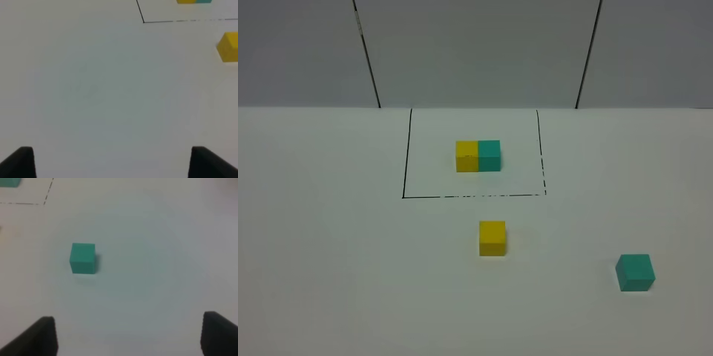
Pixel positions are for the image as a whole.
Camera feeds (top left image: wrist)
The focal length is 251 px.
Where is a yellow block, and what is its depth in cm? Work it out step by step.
Pixel: (229, 46)
Edges: (227, 32), (227, 62)
Apparent size = 62 − 32 = 30 px
Real size ≈ 5.2 cm
Distance = focal length × real size / apparent size = 251 × 5.2 / 30 = 43.5 cm
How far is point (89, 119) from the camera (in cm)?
37.5
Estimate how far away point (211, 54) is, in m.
0.461
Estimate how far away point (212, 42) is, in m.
0.479
